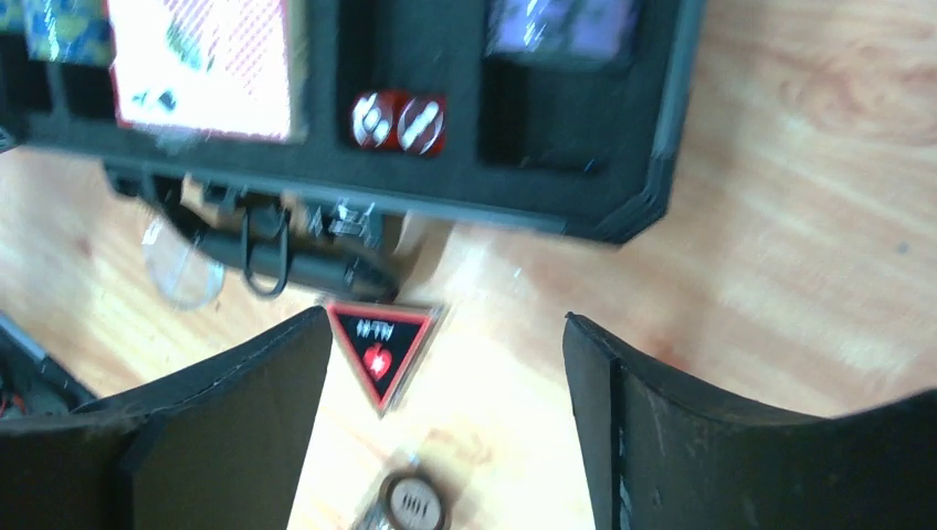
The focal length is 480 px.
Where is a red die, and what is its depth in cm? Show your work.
Pixel: (421, 124)
Edge pixels: (420, 97), (420, 155)
Apparent size = 155 - 97 = 58 px
True size ≈ 1.8 cm
Depth = focal length × true size / apparent size = 480 × 1.8 / 58 = 14.9 cm
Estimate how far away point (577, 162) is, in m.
0.147
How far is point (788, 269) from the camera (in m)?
0.162
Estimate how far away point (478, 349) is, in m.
0.218
